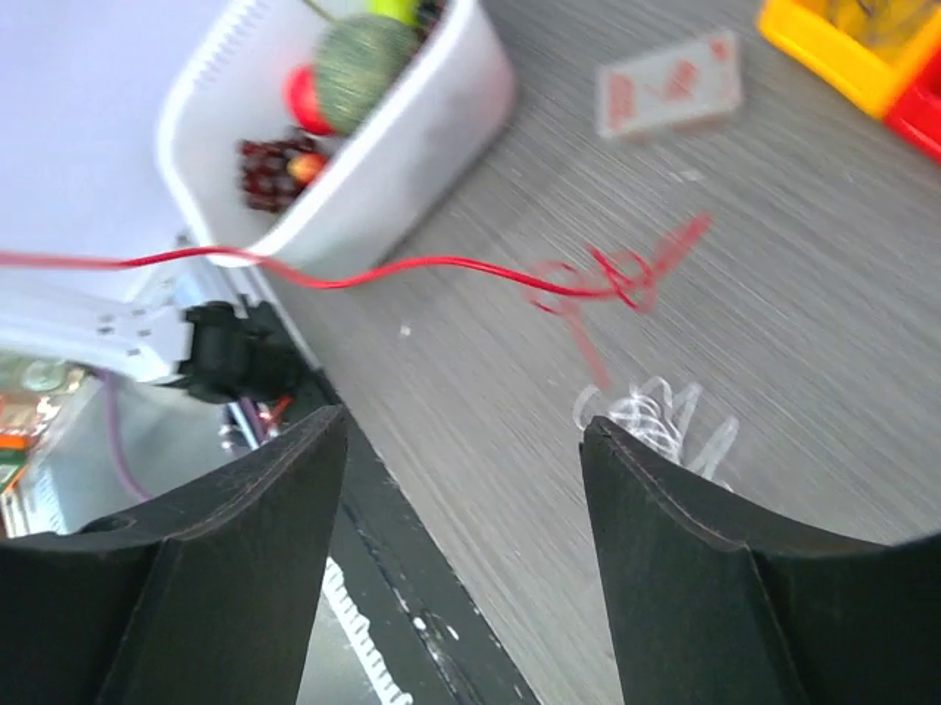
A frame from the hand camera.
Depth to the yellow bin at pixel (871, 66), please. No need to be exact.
Close to 15 in.
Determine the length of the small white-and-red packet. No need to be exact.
4 in or so.
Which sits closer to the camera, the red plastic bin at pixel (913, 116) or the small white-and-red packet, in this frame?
The closer one is the red plastic bin.
